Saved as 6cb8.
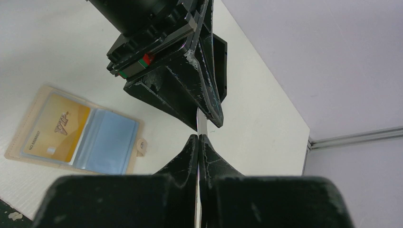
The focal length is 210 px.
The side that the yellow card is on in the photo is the left.
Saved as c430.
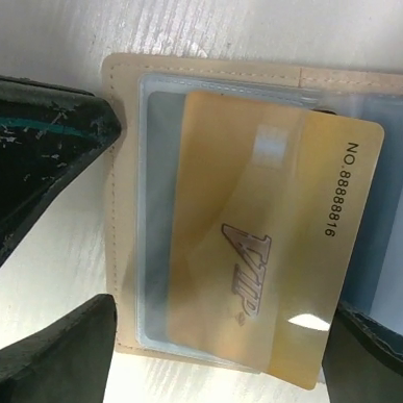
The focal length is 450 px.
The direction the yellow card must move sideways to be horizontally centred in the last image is left.
